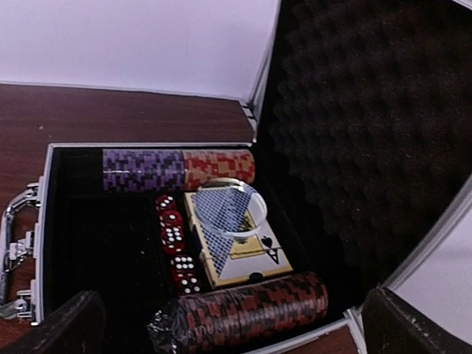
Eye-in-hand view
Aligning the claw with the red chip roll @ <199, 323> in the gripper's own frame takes 1.9 centimetres to the left and 7.2 centimetres down.
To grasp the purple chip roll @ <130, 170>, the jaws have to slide left.
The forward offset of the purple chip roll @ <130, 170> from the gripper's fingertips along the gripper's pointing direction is 15.7 centimetres.
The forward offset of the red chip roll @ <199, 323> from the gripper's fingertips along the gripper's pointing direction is 4.4 centimetres.
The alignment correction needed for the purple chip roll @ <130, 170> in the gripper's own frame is 8.3 centimetres to the left and 3.2 centimetres down.
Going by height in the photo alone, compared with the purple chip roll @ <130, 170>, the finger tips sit lower.
